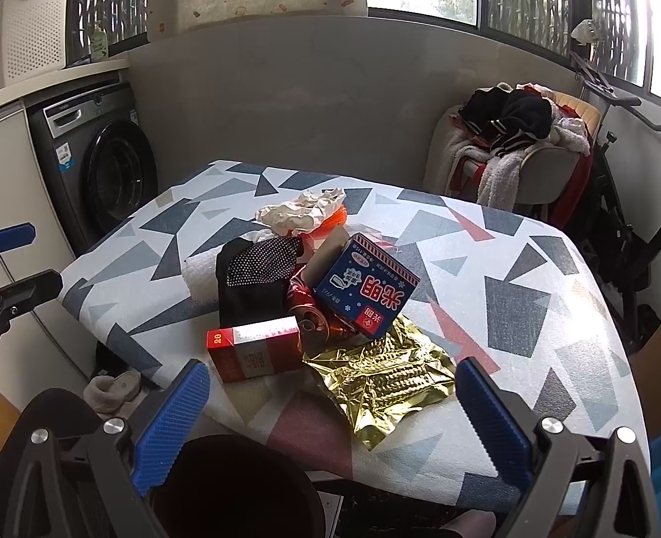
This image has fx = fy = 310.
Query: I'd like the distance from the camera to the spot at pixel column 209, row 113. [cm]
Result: about 113.0 centimeters
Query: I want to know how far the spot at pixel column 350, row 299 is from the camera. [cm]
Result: about 30.1 centimeters
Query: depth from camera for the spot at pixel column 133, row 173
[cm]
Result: about 104.2 centimeters
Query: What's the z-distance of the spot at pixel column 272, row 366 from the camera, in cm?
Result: about 29.5 centimeters
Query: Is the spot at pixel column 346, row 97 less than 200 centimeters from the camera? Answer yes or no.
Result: yes
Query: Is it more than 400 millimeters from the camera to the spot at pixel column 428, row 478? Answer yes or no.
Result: no
